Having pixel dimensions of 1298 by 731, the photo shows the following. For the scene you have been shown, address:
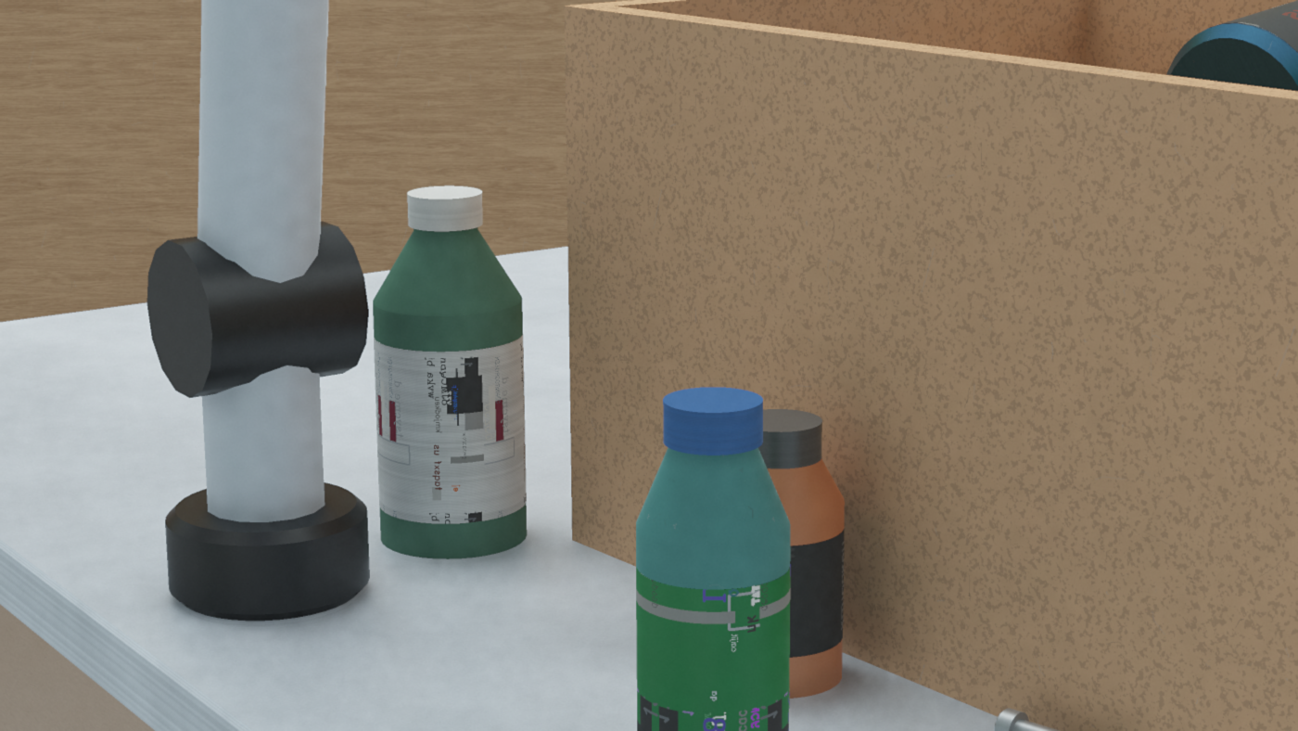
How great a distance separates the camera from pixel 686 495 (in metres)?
0.718

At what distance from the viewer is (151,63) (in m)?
3.944

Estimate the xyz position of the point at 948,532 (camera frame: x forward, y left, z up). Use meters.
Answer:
(0.824, -0.102, -0.056)

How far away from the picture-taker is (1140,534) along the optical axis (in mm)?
754

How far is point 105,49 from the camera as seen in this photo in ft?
12.927

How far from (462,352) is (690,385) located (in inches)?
3.87

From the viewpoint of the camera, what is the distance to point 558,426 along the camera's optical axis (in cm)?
117.8

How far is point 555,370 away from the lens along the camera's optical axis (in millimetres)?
1285

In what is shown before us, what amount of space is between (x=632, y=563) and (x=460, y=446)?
84mm

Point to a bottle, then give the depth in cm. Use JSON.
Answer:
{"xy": [450, 388], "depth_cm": 96.6}

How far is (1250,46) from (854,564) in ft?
0.739

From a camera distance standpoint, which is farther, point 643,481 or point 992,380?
point 643,481

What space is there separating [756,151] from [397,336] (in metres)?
0.180

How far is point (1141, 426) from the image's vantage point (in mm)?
747

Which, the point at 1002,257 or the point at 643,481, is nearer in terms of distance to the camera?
the point at 1002,257

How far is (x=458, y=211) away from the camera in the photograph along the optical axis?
3.169 feet

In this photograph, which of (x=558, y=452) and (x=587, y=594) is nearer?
(x=587, y=594)

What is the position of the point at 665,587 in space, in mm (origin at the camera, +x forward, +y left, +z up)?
(722, -5, -66)
